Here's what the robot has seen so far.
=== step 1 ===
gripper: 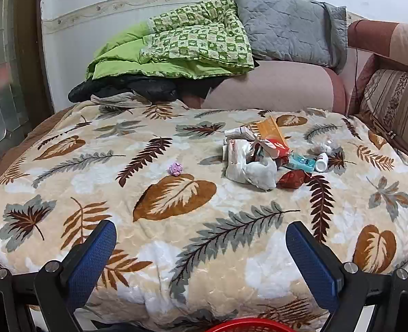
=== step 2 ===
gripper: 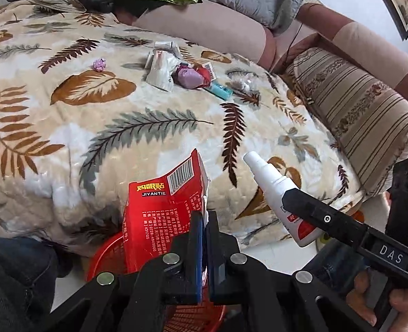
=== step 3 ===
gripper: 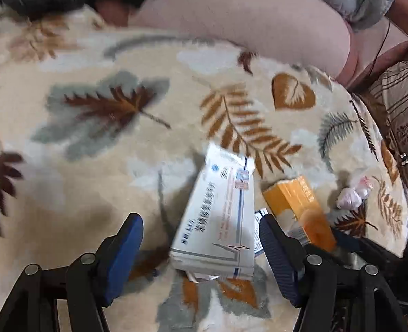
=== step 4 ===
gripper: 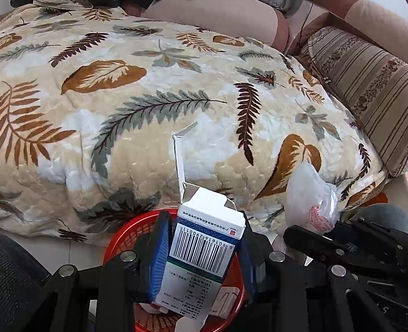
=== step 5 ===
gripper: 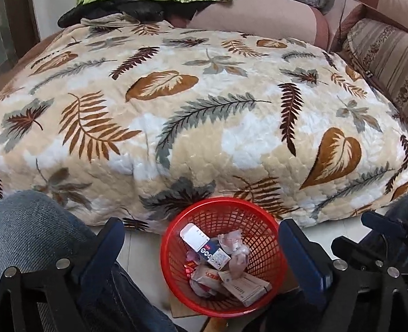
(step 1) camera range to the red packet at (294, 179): 374 mm.
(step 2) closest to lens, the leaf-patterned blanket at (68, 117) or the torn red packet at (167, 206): The torn red packet.
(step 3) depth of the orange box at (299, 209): 202 mm.
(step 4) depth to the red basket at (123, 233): 276 mm.
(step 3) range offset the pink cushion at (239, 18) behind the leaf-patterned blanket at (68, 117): 177 mm.
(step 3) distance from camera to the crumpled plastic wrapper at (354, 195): 244 mm.
